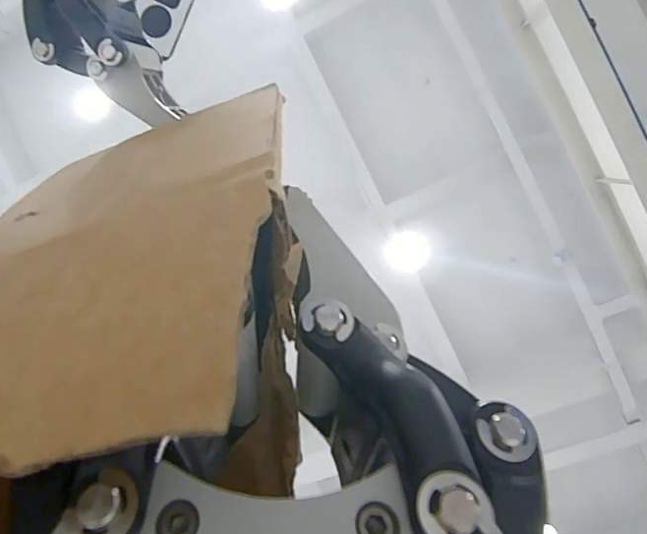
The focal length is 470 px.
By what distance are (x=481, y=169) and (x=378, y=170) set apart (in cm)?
101.8

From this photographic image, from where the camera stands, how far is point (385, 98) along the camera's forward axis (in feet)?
15.855

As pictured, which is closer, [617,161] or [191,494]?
[191,494]

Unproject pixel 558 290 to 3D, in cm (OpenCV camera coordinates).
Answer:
(225.4, 21.5, 478.7)

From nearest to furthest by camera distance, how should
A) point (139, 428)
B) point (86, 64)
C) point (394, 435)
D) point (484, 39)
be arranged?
point (139, 428) → point (394, 435) → point (86, 64) → point (484, 39)

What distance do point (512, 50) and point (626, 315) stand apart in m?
2.668

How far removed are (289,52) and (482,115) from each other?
2.221m

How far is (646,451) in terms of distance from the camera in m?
4.696

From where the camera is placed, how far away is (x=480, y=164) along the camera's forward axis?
15.374 feet

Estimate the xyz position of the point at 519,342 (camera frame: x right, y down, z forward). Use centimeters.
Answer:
(190.9, 72.5, 492.3)

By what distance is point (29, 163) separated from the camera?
18.875ft

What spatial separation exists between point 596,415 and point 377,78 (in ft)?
12.752

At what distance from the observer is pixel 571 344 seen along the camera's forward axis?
15.895ft

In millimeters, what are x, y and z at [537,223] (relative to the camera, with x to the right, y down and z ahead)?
(2061, -424, 4717)

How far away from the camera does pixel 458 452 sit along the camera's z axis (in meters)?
0.075

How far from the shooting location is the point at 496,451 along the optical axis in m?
0.079

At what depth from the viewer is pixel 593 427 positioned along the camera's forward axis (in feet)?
15.810

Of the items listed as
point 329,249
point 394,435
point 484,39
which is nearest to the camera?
point 394,435

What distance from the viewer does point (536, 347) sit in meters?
4.902

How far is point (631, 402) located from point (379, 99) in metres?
3.727

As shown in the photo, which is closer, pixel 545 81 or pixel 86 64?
pixel 86 64

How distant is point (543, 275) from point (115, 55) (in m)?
5.130
